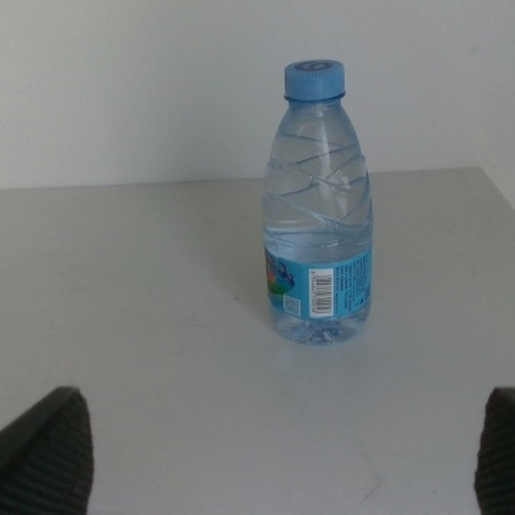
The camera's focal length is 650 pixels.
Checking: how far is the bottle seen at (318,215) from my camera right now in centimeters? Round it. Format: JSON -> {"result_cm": 36}
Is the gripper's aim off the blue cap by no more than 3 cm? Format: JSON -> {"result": false}
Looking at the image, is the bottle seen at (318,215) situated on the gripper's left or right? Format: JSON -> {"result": "right"}
